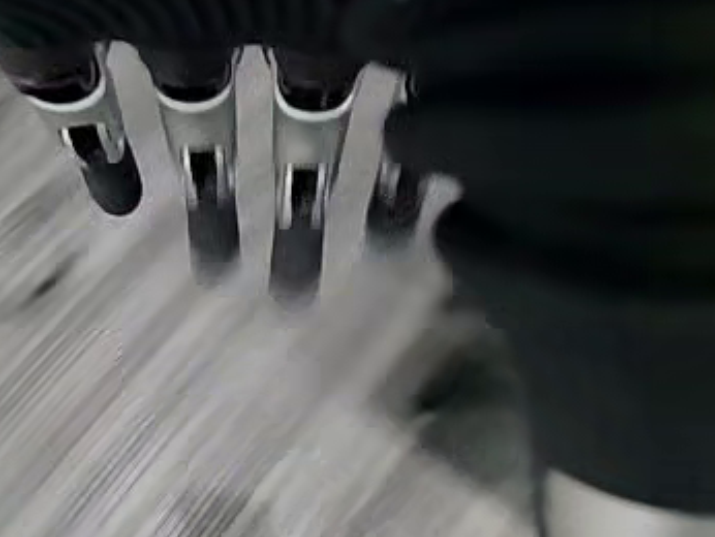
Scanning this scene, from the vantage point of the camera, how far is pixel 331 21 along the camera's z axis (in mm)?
61

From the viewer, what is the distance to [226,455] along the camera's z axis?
2.031 feet

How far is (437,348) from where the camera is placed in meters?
0.701

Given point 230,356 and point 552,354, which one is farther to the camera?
point 230,356

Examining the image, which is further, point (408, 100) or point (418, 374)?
point (418, 374)

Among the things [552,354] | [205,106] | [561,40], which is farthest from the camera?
[205,106]

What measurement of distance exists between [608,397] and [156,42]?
0.201ft

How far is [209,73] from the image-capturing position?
4.15 inches

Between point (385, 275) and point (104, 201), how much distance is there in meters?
0.577

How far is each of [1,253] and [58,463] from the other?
0.826 feet

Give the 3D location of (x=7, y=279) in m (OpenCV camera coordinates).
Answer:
(-0.382, 0.011, 0.671)

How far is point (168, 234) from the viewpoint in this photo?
721mm

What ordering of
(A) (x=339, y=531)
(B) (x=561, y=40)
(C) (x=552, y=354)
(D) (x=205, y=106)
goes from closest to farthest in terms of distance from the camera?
(B) (x=561, y=40), (C) (x=552, y=354), (D) (x=205, y=106), (A) (x=339, y=531)

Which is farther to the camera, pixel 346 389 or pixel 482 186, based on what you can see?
pixel 346 389

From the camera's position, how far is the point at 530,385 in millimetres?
82

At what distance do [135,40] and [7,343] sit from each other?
674mm

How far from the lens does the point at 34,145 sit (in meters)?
0.752

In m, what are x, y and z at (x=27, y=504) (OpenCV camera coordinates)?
(-0.314, 0.226, 0.570)

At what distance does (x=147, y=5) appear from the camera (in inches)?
2.43

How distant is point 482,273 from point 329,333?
2.045 feet

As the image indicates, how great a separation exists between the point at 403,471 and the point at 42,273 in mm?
441

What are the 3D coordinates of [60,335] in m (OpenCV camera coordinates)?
(-0.314, 0.070, 0.651)

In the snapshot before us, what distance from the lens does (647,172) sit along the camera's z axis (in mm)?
55
